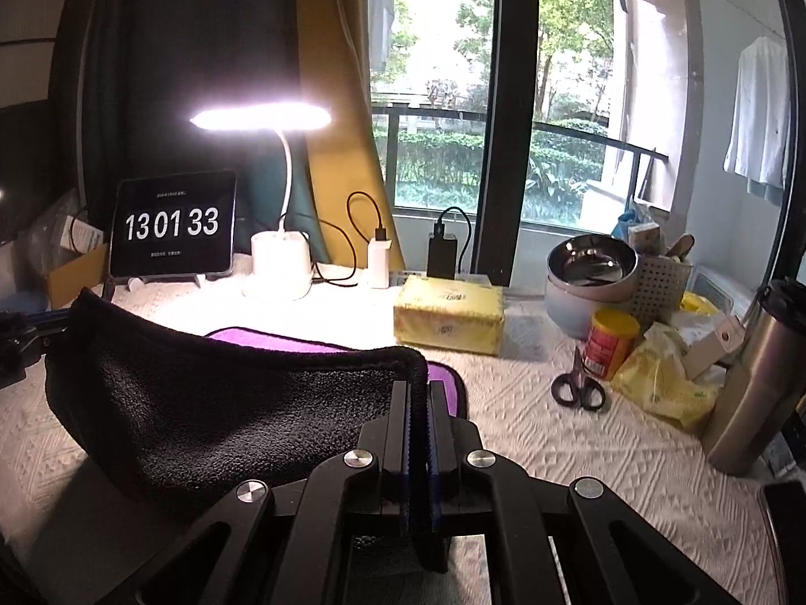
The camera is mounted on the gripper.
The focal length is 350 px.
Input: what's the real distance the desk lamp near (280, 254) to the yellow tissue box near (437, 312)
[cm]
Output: 26.0 centimetres.
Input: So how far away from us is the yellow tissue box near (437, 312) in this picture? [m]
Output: 0.369 metres.
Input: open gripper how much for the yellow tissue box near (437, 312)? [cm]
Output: 11.7 centimetres.
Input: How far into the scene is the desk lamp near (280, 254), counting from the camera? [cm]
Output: 48.2 centimetres.
